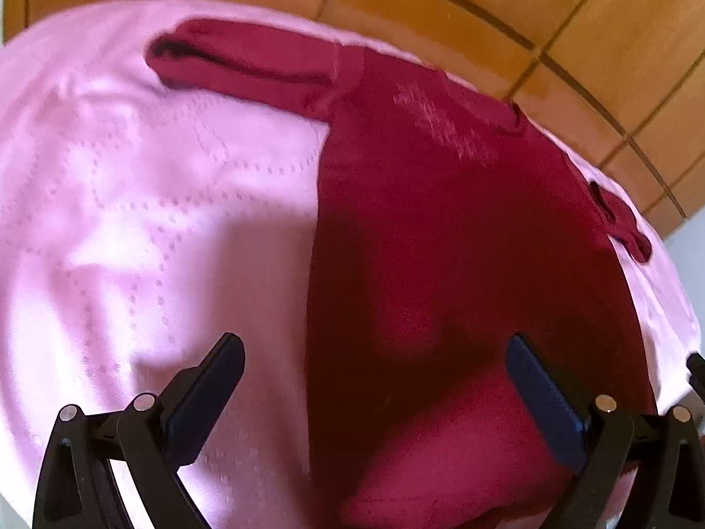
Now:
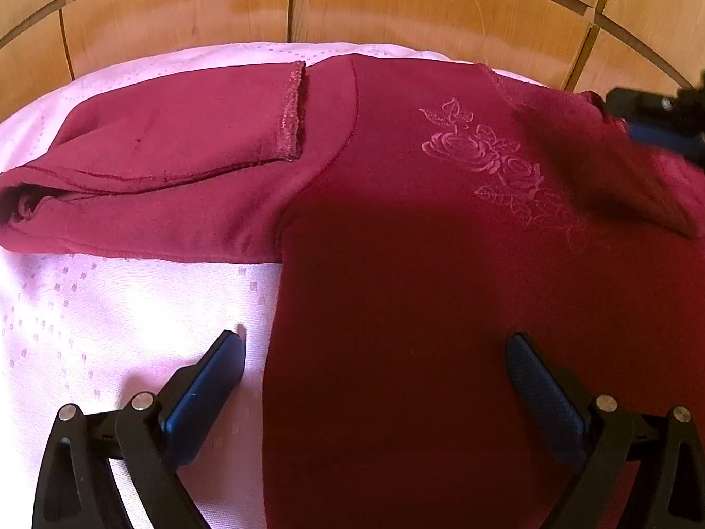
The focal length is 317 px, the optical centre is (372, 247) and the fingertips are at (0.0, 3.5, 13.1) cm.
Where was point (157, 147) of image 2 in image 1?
[268, 58]
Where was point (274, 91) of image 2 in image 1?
[328, 53]
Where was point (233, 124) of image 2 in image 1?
[309, 61]
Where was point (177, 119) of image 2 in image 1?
[276, 48]
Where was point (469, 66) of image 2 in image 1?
[432, 68]
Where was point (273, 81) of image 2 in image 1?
[327, 48]
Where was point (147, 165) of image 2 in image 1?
[264, 64]
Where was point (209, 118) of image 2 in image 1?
[295, 54]
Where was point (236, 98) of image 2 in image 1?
[308, 49]
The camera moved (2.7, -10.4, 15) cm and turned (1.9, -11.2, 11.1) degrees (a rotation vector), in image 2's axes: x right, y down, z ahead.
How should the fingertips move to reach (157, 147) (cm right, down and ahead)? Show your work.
Same point in image 1: (268, 58)
Lens distortion: significant, but it mostly cancels in the depth
Without the rotation = (268, 58) rotated by (-1.9, 11.2, -11.1) degrees = (304, 97)
Shift in x = 304 - 157 = 147 px
Pixels from centre = 304 - 372 = -68 px
Depth = (focal length × move right - pixels from centre × move ahead) / shift = (317 × 2.7 - (-68) × 15) / 147 = (855.9 - (-1020)) / 147 = 1875.9 / 147 = 12.8 cm
Right of the camera ≈ -10.9 cm
Down from the camera ≈ -5.1 cm
From the fingertips = (right, down, depth) - fingertips = (-10.9, -5.1, 12.8) - (0.0, 3.5, 13.1) = (-10.9, -8.6, -0.3) cm
Is that point where the fingertips would close? no
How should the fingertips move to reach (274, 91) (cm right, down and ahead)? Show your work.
Same point in image 1: (328, 53)
Lens distortion: too large to triangulate
Depth by eye ≈ 16.0 cm
Right of the camera ≈ -5.6 cm
Down from the camera ≈ -8.9 cm
From the fingertips = (right, down, depth) - fingertips = (-5.6, -8.9, 16.0) - (0.0, 3.5, 13.1) = (-5.6, -12.4, 2.9) cm
Is that point where the fingertips would close? no
